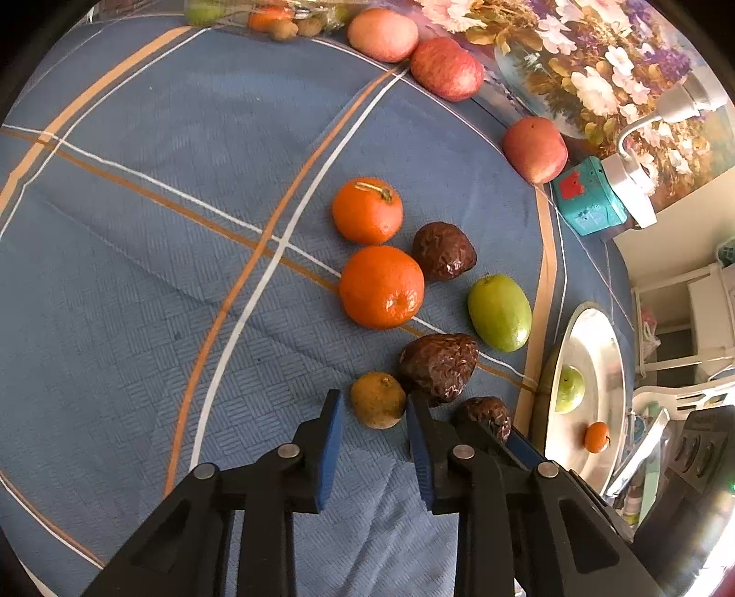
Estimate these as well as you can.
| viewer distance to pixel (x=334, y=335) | 5.3 inches |
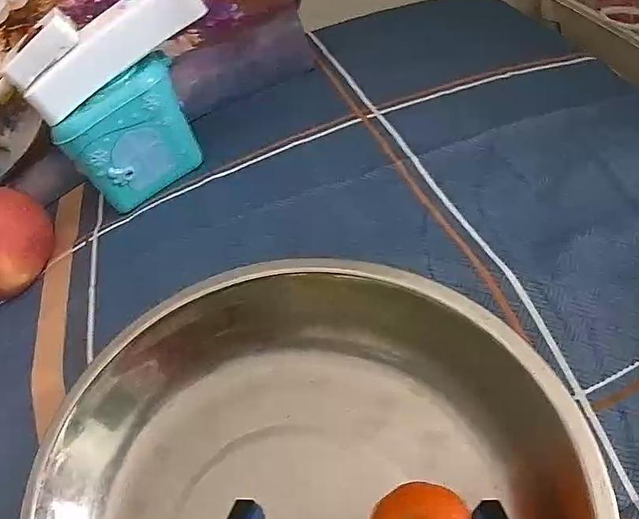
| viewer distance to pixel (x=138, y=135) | 11.1 inches |
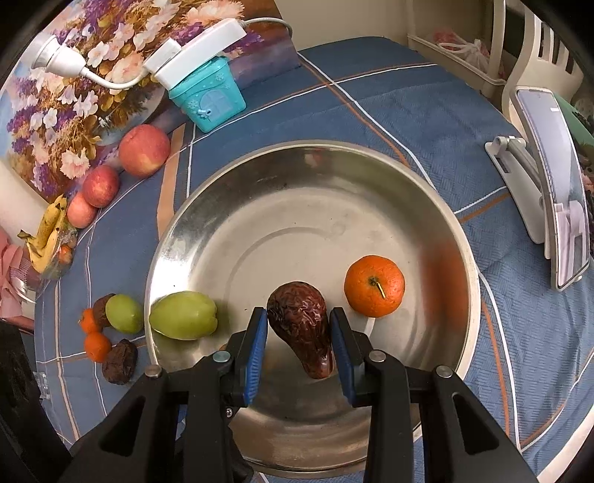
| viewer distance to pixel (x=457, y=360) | 3.5 inches |
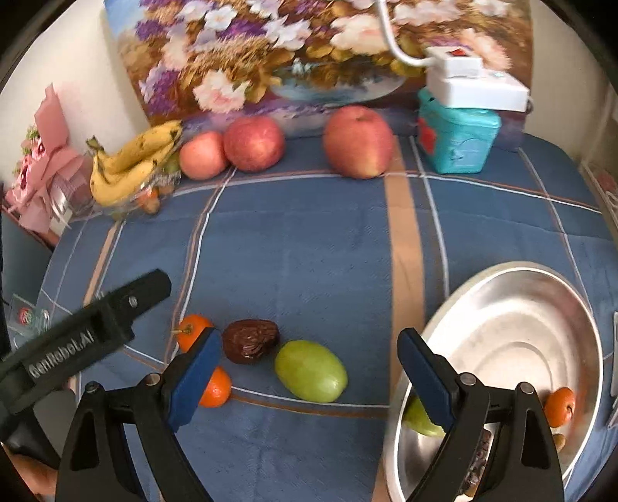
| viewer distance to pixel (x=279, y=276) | 7.9 inches |
